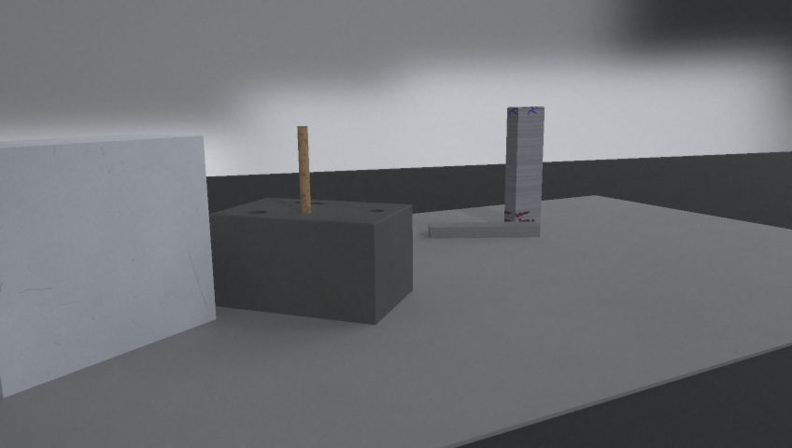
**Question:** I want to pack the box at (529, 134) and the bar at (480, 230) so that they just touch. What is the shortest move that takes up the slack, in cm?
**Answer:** 1.0

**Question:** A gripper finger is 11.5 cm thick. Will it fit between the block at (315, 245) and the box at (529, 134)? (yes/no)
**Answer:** yes

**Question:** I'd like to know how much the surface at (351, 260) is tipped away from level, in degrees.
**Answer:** 90

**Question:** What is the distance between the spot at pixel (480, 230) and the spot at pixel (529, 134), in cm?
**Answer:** 8.0

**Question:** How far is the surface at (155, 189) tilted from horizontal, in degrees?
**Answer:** 90

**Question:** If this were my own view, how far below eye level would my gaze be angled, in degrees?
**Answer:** 11

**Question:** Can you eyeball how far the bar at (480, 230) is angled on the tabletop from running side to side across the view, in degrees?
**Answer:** 1

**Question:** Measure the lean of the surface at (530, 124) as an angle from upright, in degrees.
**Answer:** 0

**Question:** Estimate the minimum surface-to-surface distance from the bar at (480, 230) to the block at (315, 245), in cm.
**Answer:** 11.5

